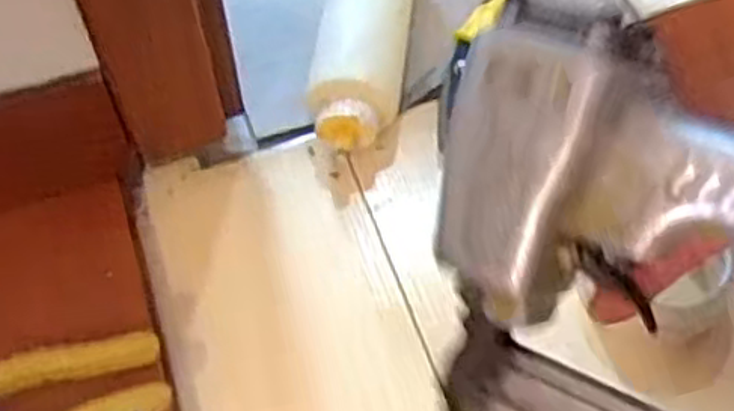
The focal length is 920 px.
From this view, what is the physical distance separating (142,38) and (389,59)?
0.166 m

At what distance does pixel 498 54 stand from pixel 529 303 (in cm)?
8.7

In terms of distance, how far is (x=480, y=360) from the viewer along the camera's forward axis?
0.336m

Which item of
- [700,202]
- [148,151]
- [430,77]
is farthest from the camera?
[430,77]

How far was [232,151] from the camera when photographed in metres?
0.628

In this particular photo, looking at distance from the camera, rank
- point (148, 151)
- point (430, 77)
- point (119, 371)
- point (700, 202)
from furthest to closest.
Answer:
1. point (430, 77)
2. point (148, 151)
3. point (119, 371)
4. point (700, 202)

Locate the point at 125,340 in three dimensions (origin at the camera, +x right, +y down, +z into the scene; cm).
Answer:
(-13.3, 7.4, 52.9)

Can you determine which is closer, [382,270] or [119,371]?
[119,371]

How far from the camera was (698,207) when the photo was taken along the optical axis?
0.297m

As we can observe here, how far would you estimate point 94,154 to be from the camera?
57.0 centimetres

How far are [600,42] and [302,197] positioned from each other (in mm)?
349

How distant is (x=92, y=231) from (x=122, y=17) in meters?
0.155

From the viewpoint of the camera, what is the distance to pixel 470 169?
0.320 metres

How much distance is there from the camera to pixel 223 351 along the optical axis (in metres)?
0.571

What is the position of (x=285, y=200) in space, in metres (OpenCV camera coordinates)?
(-0.054, -0.004, 0.620)

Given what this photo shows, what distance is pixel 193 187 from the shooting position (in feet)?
2.018

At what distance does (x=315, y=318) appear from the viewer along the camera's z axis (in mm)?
588

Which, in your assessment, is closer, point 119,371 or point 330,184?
point 119,371

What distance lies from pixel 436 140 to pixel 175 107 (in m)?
0.180

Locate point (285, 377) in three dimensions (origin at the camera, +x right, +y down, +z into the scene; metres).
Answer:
(-0.048, 0.101, 0.564)

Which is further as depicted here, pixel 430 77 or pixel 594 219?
pixel 430 77

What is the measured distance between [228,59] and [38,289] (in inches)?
7.35

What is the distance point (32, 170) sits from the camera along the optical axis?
562 millimetres
